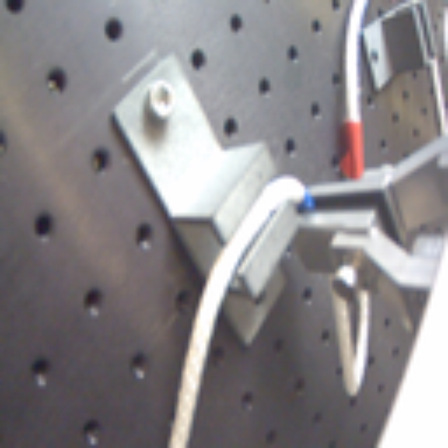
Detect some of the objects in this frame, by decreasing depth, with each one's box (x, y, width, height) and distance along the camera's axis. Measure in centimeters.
- silver metal bracket: [364, 0, 70, 91]; 20.8 cm
- white cable: [343, 0, 28, 122]; 18.3 cm
- red cable sleeve: [340, 122, 24, 56]; 18.3 cm
- silver metal bracket: [112, 56, 182, 287]; 12.3 cm
- metal screw: [147, 80, 28, 39]; 12.2 cm

